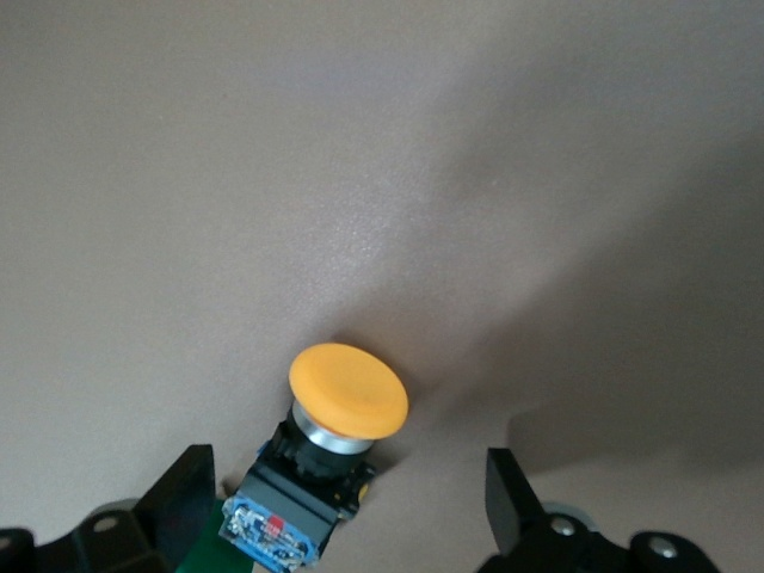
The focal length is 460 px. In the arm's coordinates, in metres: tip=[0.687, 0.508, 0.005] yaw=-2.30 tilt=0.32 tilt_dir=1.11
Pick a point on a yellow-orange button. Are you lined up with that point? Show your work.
Yellow-orange button: at (340, 417)
Spot straight below the gripper: (354, 456)
Error right in the picture ≈ 0.006 m, ignoring height (the point only appears left of the landing spot because of the viewpoint)
Error up in the picture ≈ 0.028 m
Picture right, in the arm's axes = (cos(yaw), sin(yaw)) = (cos(-2.30), sin(-2.30)) = (-0.666, -0.746)
Picture up, in the arm's axes = (-sin(yaw), cos(yaw)) = (0.746, -0.666)
Move = error right × picture right + error up × picture up = 0.006 × (-0.666, -0.746) + 0.028 × (0.746, -0.666) = (0.017, -0.023) m
Goal = tip + move = (0.687, 0.508) + (0.017, -0.023) = (0.704, 0.485) m
Length of the move = √(0.017² + (-0.023)²) = 0.029 m
Lined up (within 0.02 m)? 0.029 ≥ 0.02, so no
